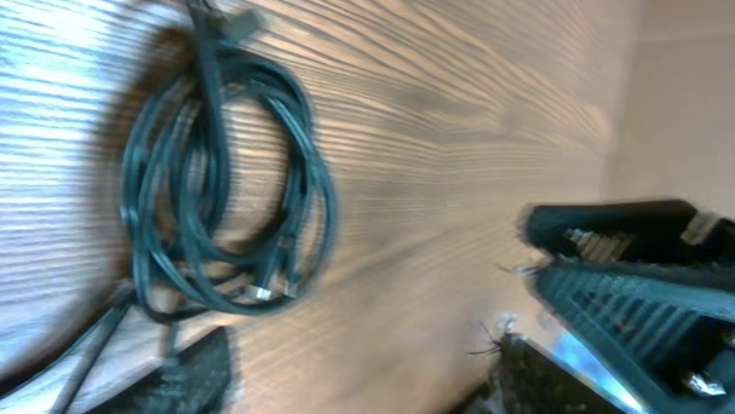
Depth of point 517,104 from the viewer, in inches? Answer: 16.3 in.
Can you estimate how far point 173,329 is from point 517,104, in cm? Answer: 37.7 cm.
